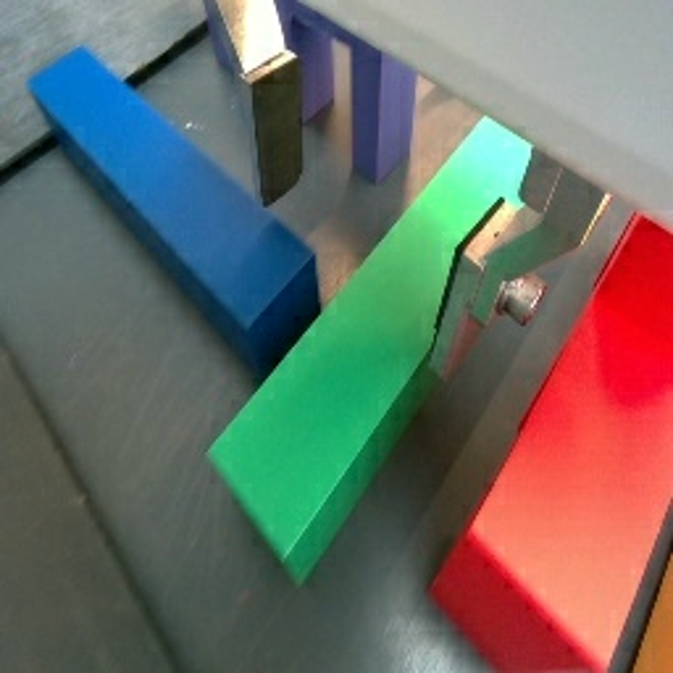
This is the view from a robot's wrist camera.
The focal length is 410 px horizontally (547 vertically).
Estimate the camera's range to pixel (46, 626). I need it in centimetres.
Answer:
12.1
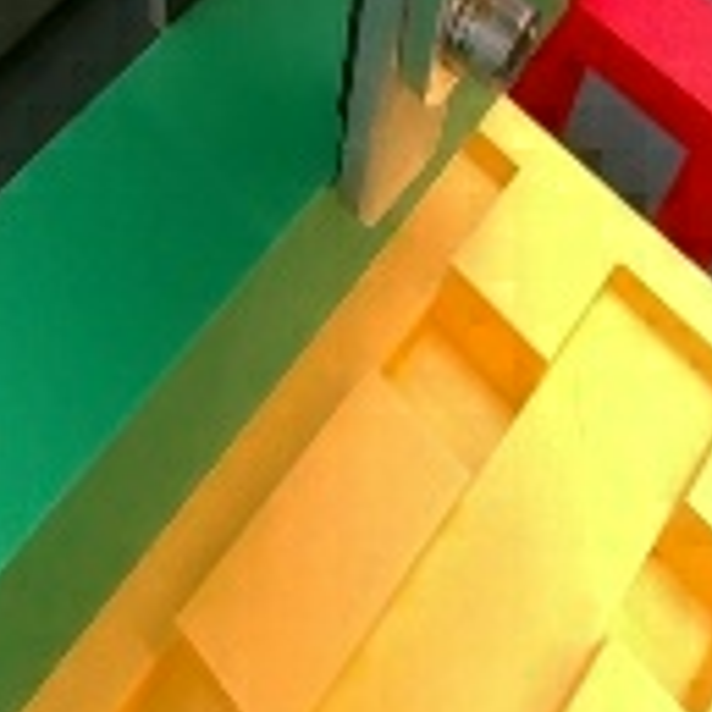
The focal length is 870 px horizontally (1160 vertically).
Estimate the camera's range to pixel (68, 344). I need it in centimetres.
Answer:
12.0
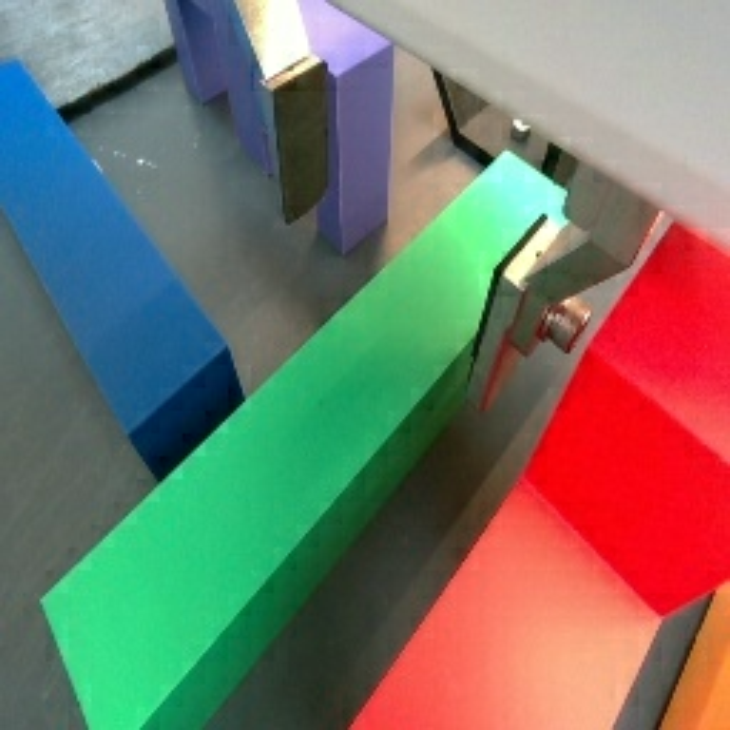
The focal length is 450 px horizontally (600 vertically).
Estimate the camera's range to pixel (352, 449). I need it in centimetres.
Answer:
12.9
